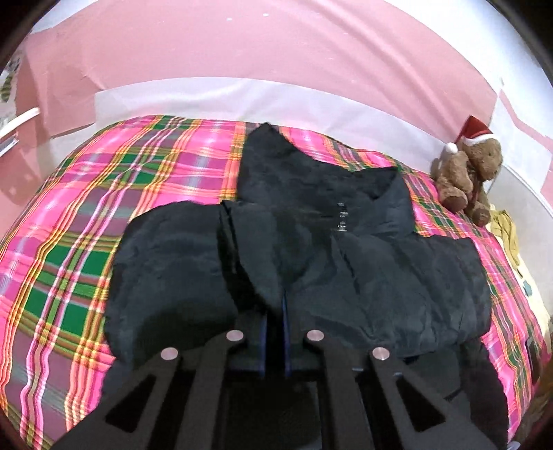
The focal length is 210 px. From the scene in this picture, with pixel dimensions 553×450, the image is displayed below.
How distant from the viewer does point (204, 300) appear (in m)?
0.141

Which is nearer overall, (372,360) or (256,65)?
(372,360)

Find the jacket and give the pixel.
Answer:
(311, 249)

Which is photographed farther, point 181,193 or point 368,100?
point 368,100

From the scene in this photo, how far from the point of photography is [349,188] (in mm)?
313

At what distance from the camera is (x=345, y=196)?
11.55 inches

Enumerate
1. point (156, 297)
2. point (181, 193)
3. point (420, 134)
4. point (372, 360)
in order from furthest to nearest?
1. point (420, 134)
2. point (181, 193)
3. point (156, 297)
4. point (372, 360)

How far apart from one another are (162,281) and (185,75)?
2.148 feet

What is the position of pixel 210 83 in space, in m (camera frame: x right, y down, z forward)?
(-0.194, -0.470, 0.509)

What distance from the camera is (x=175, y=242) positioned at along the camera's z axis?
0.563ft

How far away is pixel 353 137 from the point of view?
0.658 metres

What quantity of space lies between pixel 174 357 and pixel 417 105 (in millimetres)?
917

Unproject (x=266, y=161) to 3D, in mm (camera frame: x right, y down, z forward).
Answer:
(-11, -113, 306)

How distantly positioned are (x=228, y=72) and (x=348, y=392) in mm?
716

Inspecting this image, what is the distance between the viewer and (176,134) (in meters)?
0.448

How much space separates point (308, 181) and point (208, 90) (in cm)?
50.2

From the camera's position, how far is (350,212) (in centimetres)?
27.6

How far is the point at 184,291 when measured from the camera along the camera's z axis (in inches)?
5.65
